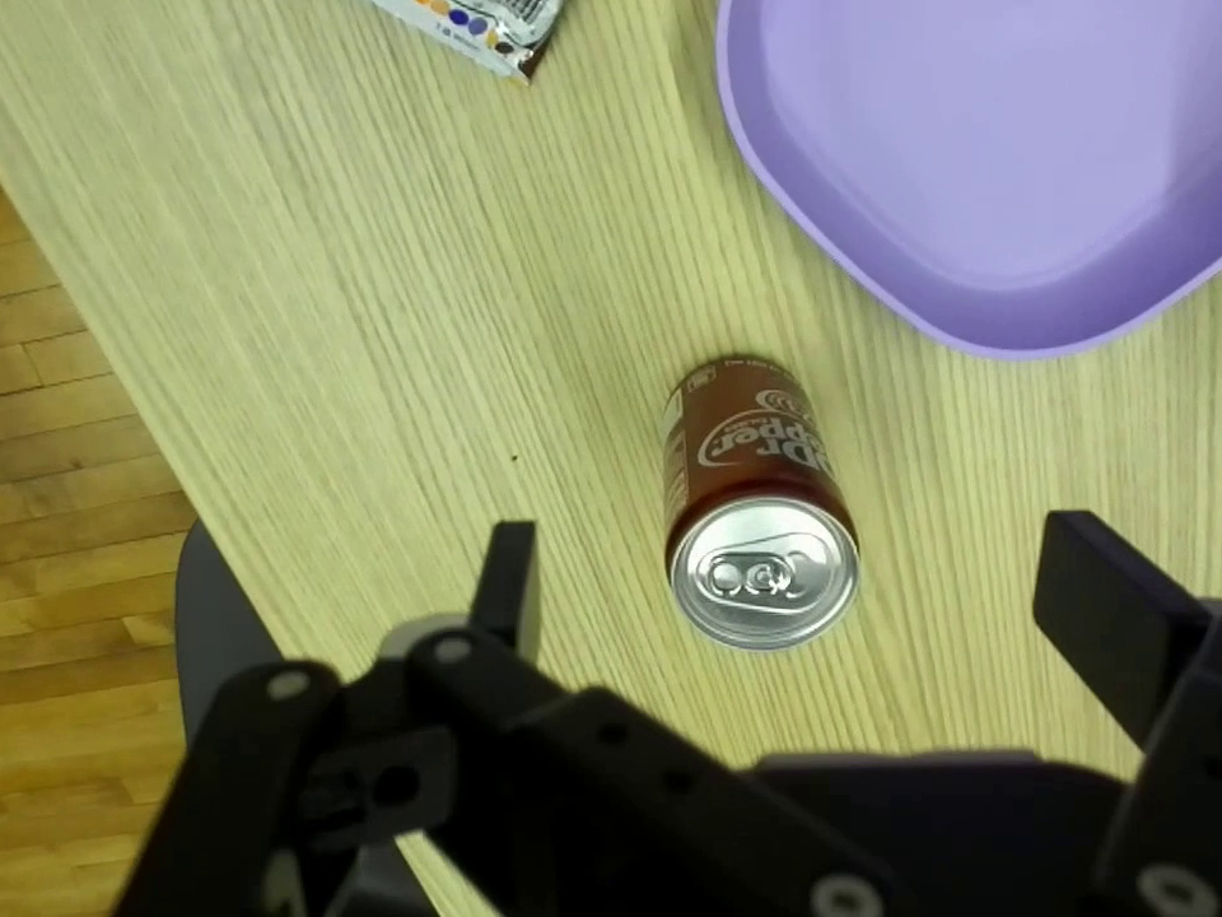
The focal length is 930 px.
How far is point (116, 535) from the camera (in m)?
1.270
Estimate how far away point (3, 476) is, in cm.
123.4
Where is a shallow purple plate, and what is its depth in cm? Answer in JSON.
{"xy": [1032, 154], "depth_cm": 30.8}
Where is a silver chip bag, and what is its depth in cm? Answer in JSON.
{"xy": [507, 40], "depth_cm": 29.1}
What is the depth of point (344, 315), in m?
0.345
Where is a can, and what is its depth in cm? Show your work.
Location: (761, 552)
Edge pixels: (666, 505), (843, 501)
Apparent size = √((843 − 666)² + (505 − 501)²) = 177 px
True size ≈ 5.1 cm
Depth = focal length × true size ÷ apparent size = 930 × 5.1 ÷ 177 = 26.8 cm
